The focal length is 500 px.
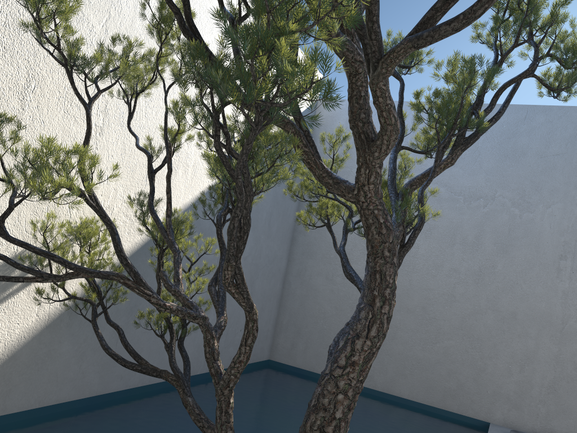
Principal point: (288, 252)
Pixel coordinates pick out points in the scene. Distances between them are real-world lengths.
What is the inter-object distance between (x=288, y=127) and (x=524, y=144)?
10.7ft

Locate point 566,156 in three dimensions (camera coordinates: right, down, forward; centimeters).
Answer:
(233, -81, 418)

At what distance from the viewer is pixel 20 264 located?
170cm

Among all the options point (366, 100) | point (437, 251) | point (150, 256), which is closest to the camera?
point (366, 100)

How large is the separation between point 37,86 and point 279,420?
245cm

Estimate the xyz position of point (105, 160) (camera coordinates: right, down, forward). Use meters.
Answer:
(-1.03, -0.52, 2.81)

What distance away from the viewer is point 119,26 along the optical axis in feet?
9.00

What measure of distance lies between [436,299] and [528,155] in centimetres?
147

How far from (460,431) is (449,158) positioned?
2.72 meters

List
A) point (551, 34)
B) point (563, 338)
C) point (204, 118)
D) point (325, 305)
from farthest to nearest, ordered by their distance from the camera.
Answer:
point (325, 305), point (563, 338), point (551, 34), point (204, 118)

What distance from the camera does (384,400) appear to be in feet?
14.9

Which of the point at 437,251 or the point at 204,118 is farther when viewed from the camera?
the point at 437,251

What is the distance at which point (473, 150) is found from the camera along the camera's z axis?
4.49m

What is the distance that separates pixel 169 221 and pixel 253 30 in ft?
4.06

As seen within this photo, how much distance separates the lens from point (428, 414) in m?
4.32

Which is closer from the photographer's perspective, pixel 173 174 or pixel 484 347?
pixel 173 174

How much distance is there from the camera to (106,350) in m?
2.28

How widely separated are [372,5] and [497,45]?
4.36ft

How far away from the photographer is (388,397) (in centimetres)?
459

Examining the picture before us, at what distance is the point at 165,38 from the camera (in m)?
2.31

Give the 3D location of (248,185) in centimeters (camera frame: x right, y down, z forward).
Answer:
(-12, -21, 153)

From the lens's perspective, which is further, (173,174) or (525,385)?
(525,385)

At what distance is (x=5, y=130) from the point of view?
7.44ft
